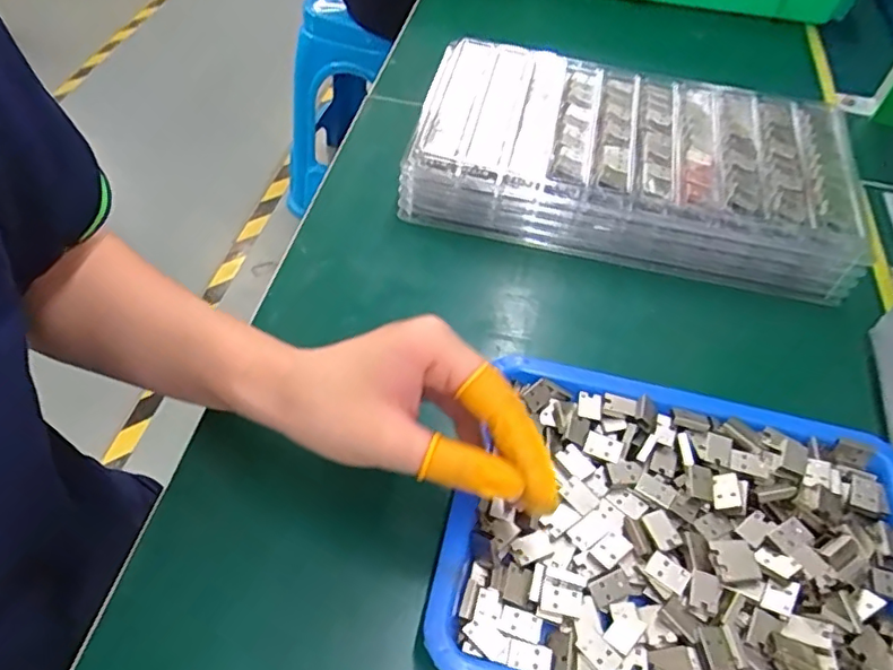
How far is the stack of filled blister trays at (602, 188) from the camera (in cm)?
46.7
